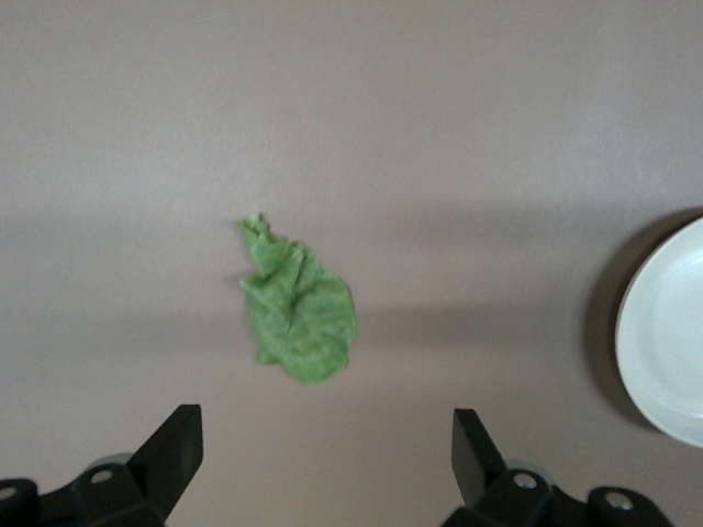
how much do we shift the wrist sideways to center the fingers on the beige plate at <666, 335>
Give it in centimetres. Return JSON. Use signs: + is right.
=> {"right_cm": 26.2}
